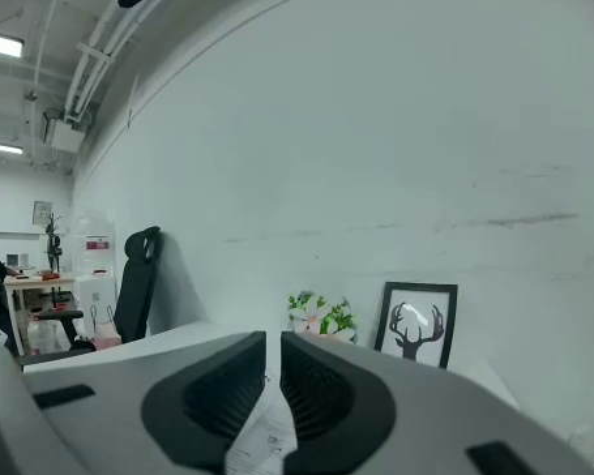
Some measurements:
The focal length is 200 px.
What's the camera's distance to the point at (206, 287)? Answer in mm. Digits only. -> 685
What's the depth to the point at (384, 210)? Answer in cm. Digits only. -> 45.2
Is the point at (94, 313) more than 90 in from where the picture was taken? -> no
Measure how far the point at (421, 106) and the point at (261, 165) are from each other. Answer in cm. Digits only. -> 48.3
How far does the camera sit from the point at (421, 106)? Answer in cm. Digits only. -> 41.1
